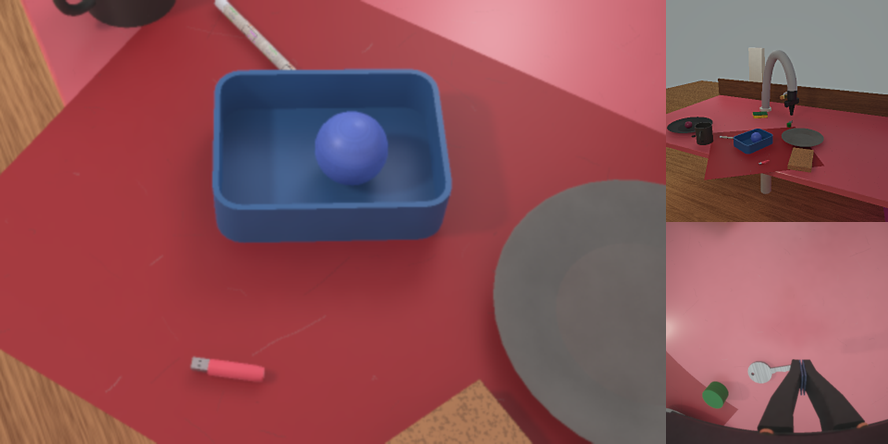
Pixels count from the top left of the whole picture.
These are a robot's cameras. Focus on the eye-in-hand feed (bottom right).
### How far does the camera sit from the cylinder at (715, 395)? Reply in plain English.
Estimated at 14.9 centimetres.

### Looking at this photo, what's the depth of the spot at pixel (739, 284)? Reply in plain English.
That's 13.7 centimetres.

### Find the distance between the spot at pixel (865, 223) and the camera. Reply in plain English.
Around 10.5 centimetres.

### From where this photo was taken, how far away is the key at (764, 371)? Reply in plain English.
Its depth is about 15.3 centimetres.

